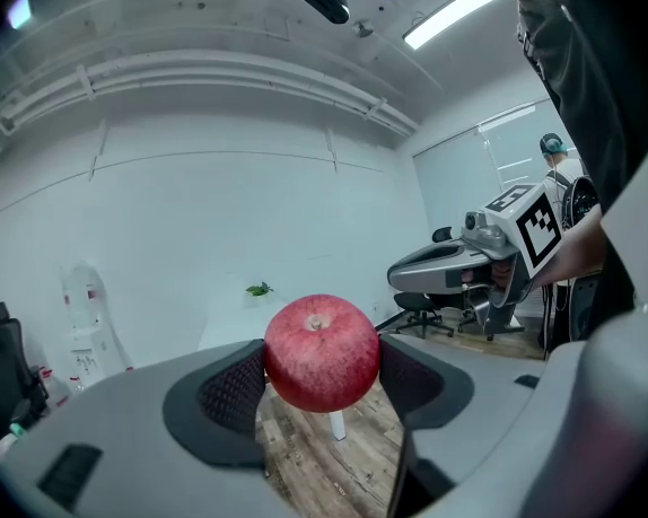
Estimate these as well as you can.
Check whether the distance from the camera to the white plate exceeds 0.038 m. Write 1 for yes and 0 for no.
No white plate in view, so I can't say.
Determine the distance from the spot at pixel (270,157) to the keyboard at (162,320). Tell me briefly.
I don't see any keyboard in this image.
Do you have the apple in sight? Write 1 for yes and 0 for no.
1
